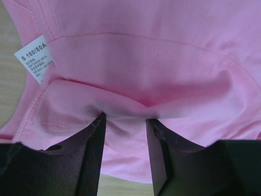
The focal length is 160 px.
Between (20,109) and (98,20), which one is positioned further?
(20,109)

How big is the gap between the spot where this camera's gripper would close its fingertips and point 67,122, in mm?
58

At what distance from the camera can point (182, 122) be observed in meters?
0.16

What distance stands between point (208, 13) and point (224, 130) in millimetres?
120

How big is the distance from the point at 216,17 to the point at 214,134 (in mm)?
117

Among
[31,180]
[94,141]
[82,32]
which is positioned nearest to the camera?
[31,180]

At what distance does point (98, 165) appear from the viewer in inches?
4.24

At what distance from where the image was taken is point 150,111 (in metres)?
0.15

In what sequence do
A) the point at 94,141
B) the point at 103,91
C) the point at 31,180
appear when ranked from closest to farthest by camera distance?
the point at 31,180
the point at 94,141
the point at 103,91

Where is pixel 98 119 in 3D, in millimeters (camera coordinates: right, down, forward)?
(-26, 17, 129)

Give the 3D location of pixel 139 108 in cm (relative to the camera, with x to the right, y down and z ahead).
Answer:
(0.8, 0.9, 14.7)

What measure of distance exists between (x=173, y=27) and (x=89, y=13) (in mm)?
63

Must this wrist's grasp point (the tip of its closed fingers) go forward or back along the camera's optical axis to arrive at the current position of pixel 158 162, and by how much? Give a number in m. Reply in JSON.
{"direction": "back", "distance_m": 0.059}

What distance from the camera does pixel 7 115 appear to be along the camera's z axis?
14.6cm

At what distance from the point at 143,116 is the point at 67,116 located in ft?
0.23

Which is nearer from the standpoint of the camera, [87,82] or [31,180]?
[31,180]

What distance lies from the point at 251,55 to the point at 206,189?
138 mm

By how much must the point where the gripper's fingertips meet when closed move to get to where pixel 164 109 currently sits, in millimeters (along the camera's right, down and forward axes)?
(35, -9, 1)

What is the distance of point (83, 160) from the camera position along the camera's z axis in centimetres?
7.0

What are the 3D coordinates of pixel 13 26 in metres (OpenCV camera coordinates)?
(-0.081, -0.051, 0.110)

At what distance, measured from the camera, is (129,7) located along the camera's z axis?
112 millimetres

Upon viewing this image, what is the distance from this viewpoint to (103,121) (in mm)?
131

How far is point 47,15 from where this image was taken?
4.29 inches

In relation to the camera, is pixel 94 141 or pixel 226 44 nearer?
pixel 94 141

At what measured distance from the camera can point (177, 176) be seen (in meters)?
0.06

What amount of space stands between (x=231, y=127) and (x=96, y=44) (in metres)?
0.16

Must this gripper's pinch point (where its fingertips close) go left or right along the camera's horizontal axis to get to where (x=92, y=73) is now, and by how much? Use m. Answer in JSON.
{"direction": "left", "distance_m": 0.028}
